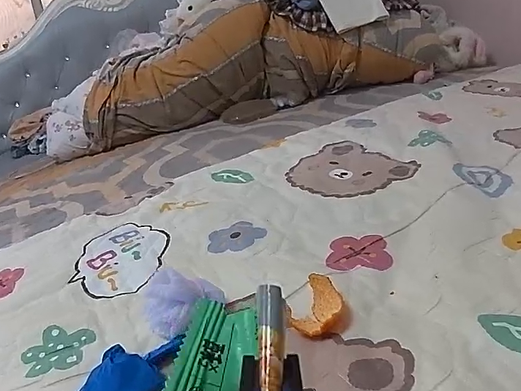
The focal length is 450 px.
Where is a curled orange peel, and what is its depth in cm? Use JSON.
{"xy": [326, 314], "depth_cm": 41.1}
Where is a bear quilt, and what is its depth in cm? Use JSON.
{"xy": [487, 248], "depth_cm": 47.7}
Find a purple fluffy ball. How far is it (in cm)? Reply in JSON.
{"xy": [176, 303], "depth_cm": 44.2}
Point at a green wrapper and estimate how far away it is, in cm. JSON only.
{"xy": [205, 373], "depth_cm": 12.1}
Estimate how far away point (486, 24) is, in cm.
144.3
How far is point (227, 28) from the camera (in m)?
1.253
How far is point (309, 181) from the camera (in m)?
0.743
